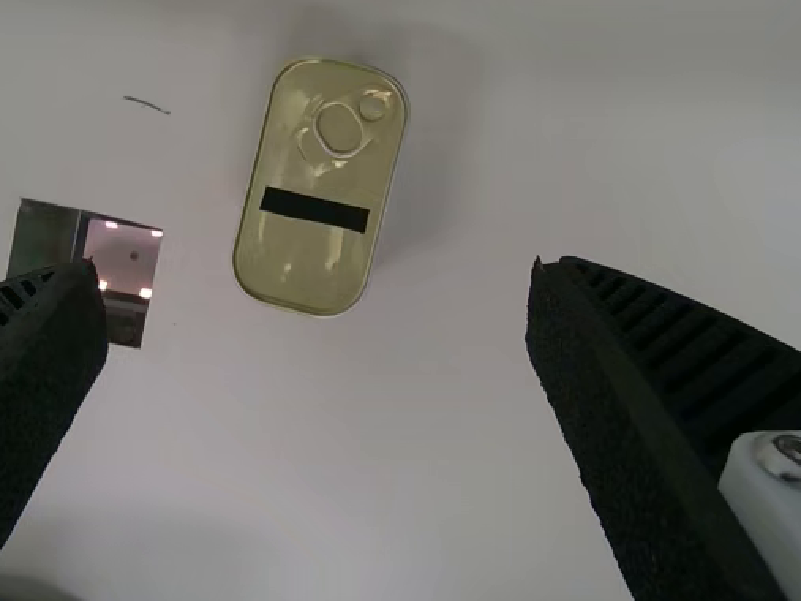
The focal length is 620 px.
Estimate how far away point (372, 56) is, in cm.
29.1
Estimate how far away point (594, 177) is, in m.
0.293
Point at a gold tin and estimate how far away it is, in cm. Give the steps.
Position in the image: (337, 114)
Edge pixels: (289, 309), (349, 63)
Span in pixels = sqrt((349 - 289)^2 + (309 - 63)^2) = 253 px
Real span: about 10.0 cm
Distance = focal length * real span / span in pixels = 620 * 10.0 / 253 = 24.5 cm
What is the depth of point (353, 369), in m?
0.299
